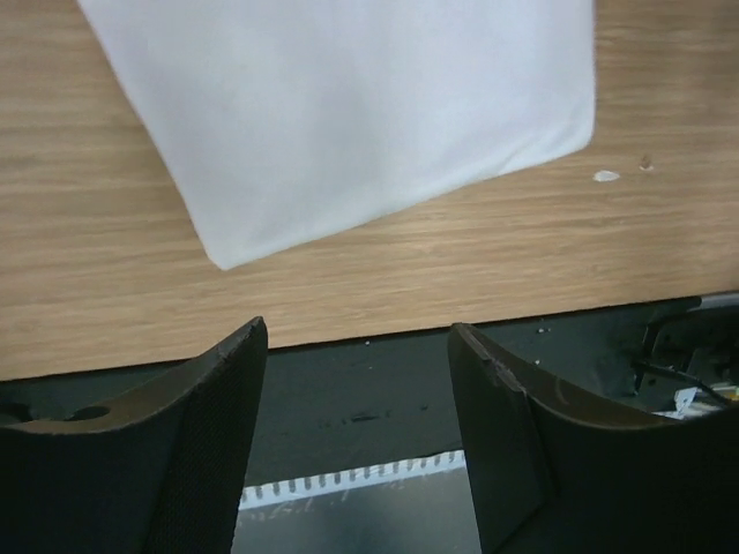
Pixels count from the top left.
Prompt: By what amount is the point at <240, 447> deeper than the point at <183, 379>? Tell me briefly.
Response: 0.9 inches more distance.

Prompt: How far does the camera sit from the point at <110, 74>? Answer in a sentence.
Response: It's roughly 7.6 inches from the lens.

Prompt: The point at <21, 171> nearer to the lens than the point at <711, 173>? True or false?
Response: true

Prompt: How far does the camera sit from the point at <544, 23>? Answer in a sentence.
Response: I'd say 8.5 inches.

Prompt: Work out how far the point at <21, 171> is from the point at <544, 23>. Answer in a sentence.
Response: That's roughly 9.9 inches.

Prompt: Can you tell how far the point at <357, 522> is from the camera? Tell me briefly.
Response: 13.6 inches.

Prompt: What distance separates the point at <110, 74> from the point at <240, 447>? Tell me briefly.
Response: Close to 6.7 inches.

